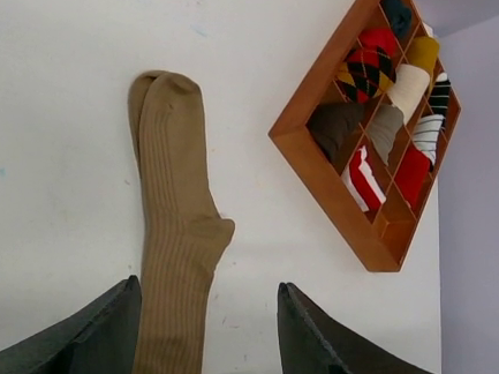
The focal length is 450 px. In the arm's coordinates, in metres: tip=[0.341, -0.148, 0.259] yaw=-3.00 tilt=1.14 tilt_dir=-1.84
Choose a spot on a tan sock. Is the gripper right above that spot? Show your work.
Tan sock: at (187, 234)
Spot straight below the gripper: (2, 285)
Error right in the picture ≈ 0.159 m
Error up in the picture ≈ 0.049 m
Picture right, in the arm's axes = (cos(yaw), sin(yaw)) = (cos(-3.00), sin(-3.00)) = (-0.990, -0.141)
Picture up, in the arm's axes = (-sin(yaw), cos(yaw)) = (0.141, -0.990)
Move = error right × picture right + error up × picture up = 0.159 × (-0.990, -0.141) + 0.049 × (0.141, -0.990) = (-0.151, -0.071) m
New position = tip + move = (0.341, -0.148) + (-0.151, -0.071) = (0.190, -0.219) m
Length of the move = √((-0.151)² + (-0.071)²) = 0.167 m
Lined up (within 0.02 m)? 0.167 ≥ 0.02, so no
